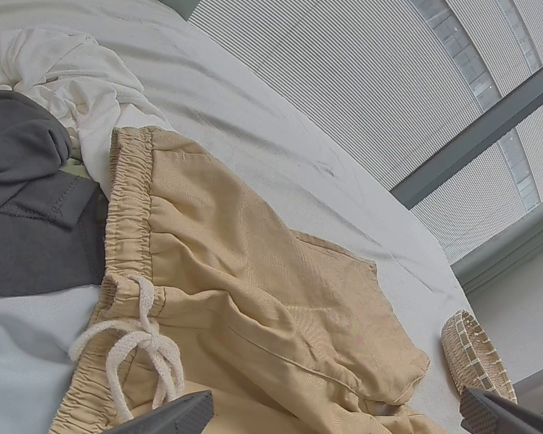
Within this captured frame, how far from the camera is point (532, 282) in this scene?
1.254 m

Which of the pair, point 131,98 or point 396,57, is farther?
point 396,57

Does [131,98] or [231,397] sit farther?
[131,98]

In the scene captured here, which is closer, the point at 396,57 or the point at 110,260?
the point at 110,260

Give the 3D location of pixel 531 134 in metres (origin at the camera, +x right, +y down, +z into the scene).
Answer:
(1.384, -0.541, 1.016)

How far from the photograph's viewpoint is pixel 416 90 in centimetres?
109.7

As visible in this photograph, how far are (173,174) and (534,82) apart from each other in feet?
5.572

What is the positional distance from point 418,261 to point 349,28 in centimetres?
98.4

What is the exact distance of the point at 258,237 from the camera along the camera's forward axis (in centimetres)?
24.8

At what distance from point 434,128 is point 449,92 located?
8.08 inches

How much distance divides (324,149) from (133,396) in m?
0.862

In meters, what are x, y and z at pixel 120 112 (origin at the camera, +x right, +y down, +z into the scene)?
(-0.164, -0.115, 0.271)

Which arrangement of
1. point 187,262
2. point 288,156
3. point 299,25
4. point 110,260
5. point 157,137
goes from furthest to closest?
point 299,25 > point 288,156 > point 157,137 > point 187,262 > point 110,260

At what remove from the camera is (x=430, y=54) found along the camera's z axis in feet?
3.245

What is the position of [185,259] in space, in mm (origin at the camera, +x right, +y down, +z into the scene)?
(-59, 27, 177)

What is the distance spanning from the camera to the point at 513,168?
3.751 ft

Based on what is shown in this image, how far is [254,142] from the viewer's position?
510 millimetres

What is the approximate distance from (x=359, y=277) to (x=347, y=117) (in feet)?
3.245

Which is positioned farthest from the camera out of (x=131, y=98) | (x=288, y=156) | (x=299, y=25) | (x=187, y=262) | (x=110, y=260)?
(x=299, y=25)

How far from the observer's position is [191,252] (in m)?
0.178

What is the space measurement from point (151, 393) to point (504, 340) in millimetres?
2145

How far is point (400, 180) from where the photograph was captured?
1.389 m

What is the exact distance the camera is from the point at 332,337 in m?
0.235
